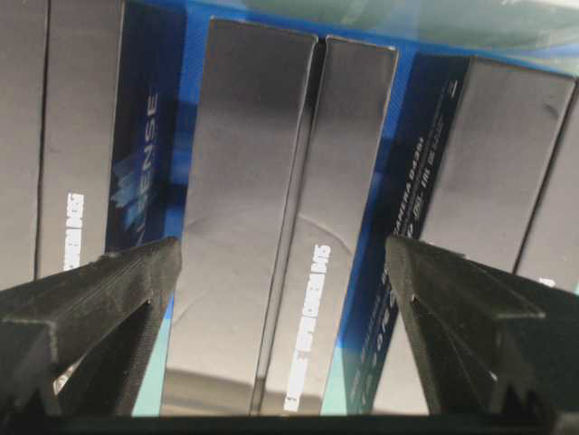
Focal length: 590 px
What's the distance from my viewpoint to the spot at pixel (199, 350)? 19.4 cm
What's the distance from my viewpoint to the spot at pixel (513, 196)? 17.4 cm
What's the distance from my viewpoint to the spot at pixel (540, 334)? 8.5 cm
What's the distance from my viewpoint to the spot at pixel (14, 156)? 17.8 cm
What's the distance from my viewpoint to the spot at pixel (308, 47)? 16.4 cm
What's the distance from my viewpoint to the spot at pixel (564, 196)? 17.4 cm
